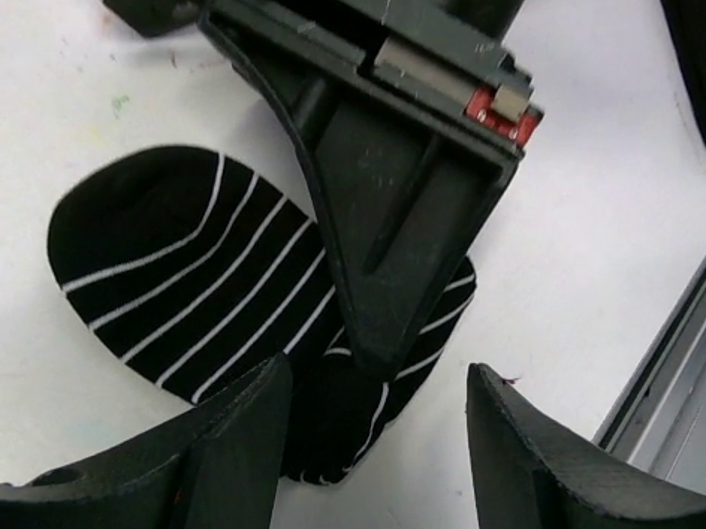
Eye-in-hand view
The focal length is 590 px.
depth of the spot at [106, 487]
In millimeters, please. 69 mm.
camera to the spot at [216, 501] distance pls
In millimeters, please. 92 mm.
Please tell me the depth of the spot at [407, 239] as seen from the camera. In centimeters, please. 18.1 cm.
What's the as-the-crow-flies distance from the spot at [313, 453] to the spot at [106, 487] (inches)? 4.4 in.
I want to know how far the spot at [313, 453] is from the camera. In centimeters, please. 17.5 cm.
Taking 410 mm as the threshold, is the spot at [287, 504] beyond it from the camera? Nope.
